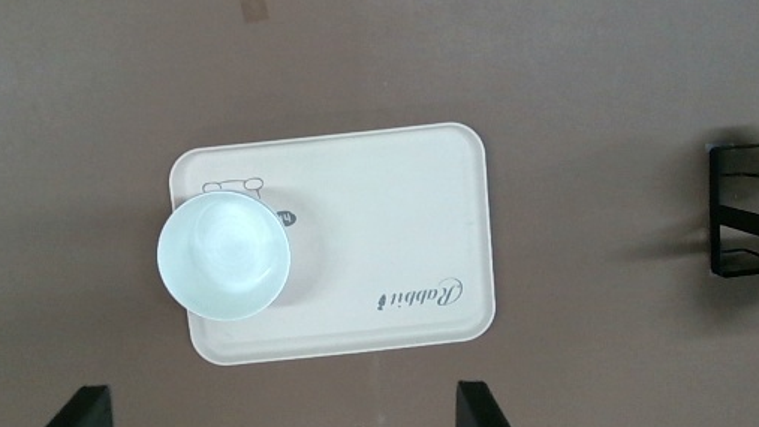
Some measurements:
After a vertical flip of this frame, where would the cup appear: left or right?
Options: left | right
left
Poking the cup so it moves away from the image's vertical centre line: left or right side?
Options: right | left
right
